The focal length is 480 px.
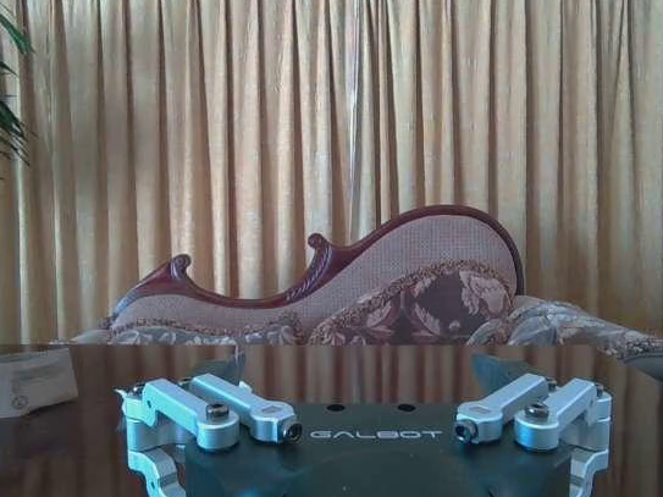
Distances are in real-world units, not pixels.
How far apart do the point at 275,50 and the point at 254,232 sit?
0.930m

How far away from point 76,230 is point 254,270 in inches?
38.34

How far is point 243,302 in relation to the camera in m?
1.927

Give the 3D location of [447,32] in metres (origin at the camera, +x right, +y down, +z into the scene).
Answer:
(0.588, -1.095, 2.404)

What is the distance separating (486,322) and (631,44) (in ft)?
5.858

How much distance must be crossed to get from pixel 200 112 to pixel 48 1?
3.184ft

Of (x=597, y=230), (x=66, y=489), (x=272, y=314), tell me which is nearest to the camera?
(x=66, y=489)

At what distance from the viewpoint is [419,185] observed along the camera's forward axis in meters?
2.447

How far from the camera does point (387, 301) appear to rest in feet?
5.374

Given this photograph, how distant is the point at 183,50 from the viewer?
8.017 ft

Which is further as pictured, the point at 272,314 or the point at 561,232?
the point at 561,232

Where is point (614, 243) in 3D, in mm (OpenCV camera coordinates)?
(1425, -25, 2368)

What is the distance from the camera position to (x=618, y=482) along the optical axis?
0.336 meters

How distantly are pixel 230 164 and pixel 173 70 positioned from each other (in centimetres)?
56.5

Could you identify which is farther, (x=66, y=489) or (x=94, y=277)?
(x=94, y=277)

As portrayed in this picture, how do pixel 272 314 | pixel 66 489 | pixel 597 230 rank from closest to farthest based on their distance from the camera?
1. pixel 66 489
2. pixel 272 314
3. pixel 597 230

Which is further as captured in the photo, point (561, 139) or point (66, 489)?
point (561, 139)

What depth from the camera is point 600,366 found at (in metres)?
0.602

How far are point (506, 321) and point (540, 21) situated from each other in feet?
5.695

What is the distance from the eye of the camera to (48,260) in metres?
2.535

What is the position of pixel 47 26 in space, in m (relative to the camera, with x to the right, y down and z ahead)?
(-1.466, -1.146, 2.460)

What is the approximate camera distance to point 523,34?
2362 mm

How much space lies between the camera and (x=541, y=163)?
7.802ft
